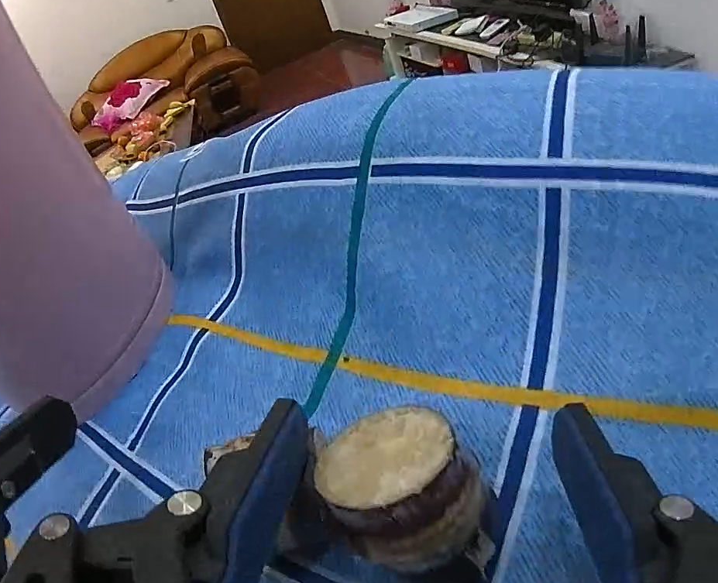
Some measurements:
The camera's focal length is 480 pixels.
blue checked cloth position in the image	x=616, y=258
